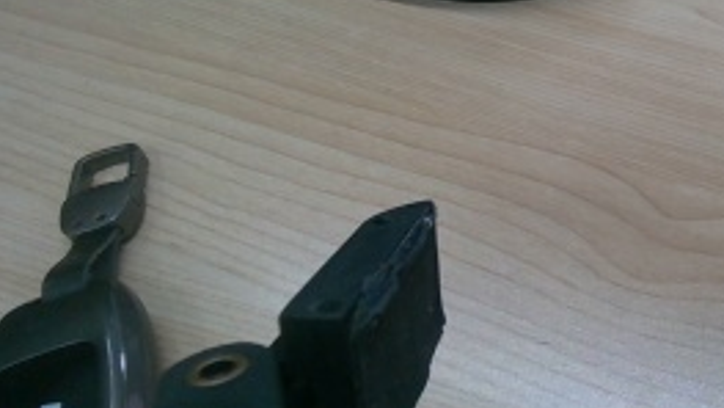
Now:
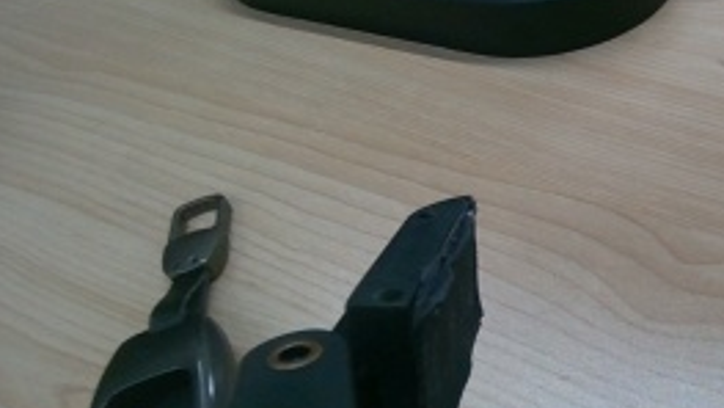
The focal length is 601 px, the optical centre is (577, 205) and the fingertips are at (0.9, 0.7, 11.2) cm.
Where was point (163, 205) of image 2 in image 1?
[62, 156]
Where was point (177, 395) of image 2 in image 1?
[79, 371]
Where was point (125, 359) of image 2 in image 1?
[10, 333]
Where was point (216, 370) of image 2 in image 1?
[128, 344]
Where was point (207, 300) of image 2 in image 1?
[118, 263]
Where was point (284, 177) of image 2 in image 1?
[212, 126]
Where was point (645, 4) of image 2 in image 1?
out of view
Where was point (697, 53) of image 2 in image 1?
[673, 2]
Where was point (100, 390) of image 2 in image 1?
out of view
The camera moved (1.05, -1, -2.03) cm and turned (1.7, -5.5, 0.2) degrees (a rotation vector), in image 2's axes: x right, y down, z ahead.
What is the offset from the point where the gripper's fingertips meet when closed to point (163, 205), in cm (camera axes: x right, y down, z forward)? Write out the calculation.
In image 1: (62, 156)
Lens distortion: small
Corrected for the turn = (62, 156) rotated by (-1.7, 5.5, -0.2) degrees = (155, 178)
Shift in y = 178 − 205 = -27 px
Pixels from centre = 178 − 205 = -27 px
Depth = (focal length × move down − pixels from centre × move ahead) ÷ shift = (601 × (-1) − (-27) × (-2.03)) ÷ (-27) = (-601 − 54.81) ÷ (-27) = -655.81 ÷ (-27) = 24.3 cm
Right of the camera ≈ -16.9 cm
Down from the camera ≈ 0.0 cm
Offset = (right, down, depth) − fingertips = (-16.9, 0.0, 24.3) − (0.9, 0.7, 11.2) = (-17.8, -0.7, 13.1) cm
Between the fingers? no
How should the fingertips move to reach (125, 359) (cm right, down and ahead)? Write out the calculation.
In image 1: (10, 333)
Lens distortion: small
Corrected for the turn = (10, 333) rotated by (-1.7, 5.5, -0.2) degrees = (108, 343)
Shift in x = 108 − 125 = -17 px
Pixels from centre = 108 − 577 = -469 px
Depth = (focal length × move right − pixels from centre × move ahead) ÷ shift = (601 × 1.05 − (-469) × (-2.03)) ÷ (-17) = (631.05 − 952.07) ÷ (-17) = -321.02 ÷ (-17) = 18.9 cm
Right of the camera ≈ -14.4 cm
Down from the camera ≈ 4.9 cm
Offset = (right, down, depth) − fingertips = (-14.4, 4.9, 18.9) − (0.9, 0.7, 11.2) = (-15.3, 4.2, 7.7) cm
Between the fingers? no
